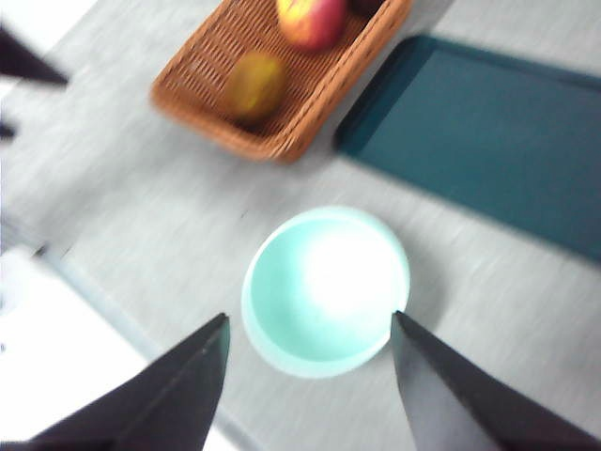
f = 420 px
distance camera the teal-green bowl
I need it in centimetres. ~35.9 cm
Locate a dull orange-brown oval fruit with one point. (254, 85)
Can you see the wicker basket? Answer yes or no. yes
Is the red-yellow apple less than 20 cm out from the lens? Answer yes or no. no
